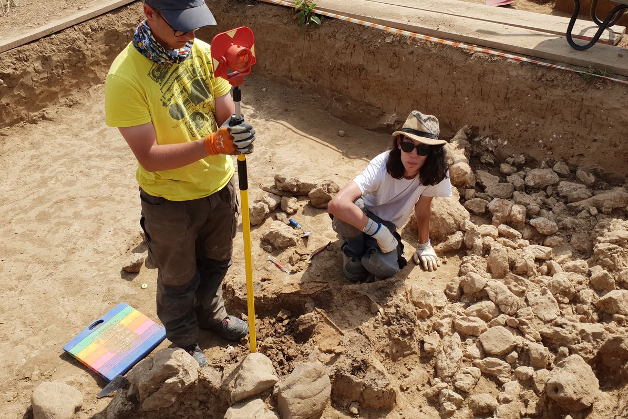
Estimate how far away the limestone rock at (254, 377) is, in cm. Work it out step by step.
Edge pixels: (230, 396), (277, 376)
Actual size: about 26.5 cm
Size in pixels = sqrt((277 - 230)^2 + (396 - 376)^2) = 51 px
Focal length: about 580 px
Depth = focal length * actual size / size in pixels = 580 * 26.5 / 51 = 301.4 cm
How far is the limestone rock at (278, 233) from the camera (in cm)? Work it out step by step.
Edge pixels: (267, 227), (295, 245)
Actual size: about 24.1 cm
Size in pixels = sqrt((295 - 267)^2 + (245 - 227)^2) = 33 px
Depth = focal length * actual size / size in pixels = 580 * 24.1 / 33 = 423.6 cm
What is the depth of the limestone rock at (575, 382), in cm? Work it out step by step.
Edge pixels: (554, 367), (592, 404)
Actual size: about 27.4 cm
Size in pixels = sqrt((592 - 554)^2 + (404 - 367)^2) = 53 px
Depth = focal length * actual size / size in pixels = 580 * 27.4 / 53 = 299.8 cm
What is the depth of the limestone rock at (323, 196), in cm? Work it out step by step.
Edge pixels: (332, 181), (313, 206)
Actual size: about 25.3 cm
Size in pixels = sqrt((332 - 313)^2 + (206 - 181)^2) = 31 px
Depth = focal length * actual size / size in pixels = 580 * 25.3 / 31 = 473.4 cm
